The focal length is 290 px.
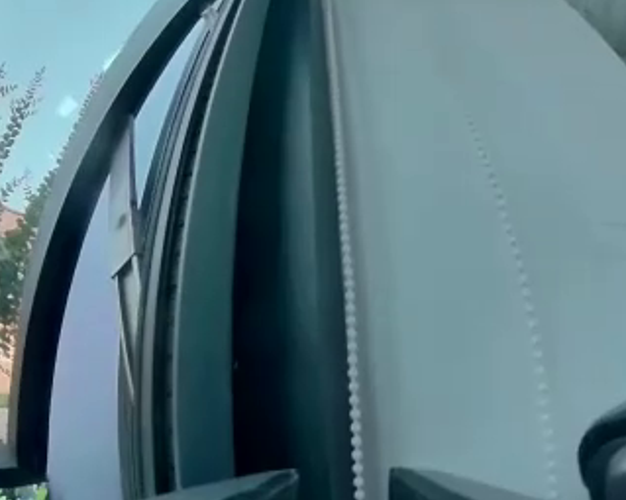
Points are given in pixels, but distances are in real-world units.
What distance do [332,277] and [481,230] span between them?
0.280 ft

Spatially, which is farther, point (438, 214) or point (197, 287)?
point (438, 214)

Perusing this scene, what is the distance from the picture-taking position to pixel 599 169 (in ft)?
0.422

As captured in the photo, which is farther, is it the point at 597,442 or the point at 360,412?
the point at 360,412

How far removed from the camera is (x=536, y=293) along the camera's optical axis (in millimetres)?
122

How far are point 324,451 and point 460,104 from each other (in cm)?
22.7

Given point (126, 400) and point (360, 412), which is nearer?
point (360, 412)

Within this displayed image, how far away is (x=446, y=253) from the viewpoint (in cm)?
15.3

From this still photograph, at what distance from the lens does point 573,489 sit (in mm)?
74

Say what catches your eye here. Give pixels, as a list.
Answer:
- bead chain (348, 285)

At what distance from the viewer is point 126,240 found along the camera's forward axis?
18.5cm

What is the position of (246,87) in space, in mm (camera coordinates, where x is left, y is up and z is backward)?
(46, 112, -199)

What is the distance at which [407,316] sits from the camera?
0.487 feet

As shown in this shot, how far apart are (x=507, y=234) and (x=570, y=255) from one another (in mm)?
35

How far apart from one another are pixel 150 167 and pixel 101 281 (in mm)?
108

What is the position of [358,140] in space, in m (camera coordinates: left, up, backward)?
(-0.031, 0.080, -0.215)

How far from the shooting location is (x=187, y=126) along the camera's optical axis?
0.526 ft

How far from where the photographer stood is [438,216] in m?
0.163
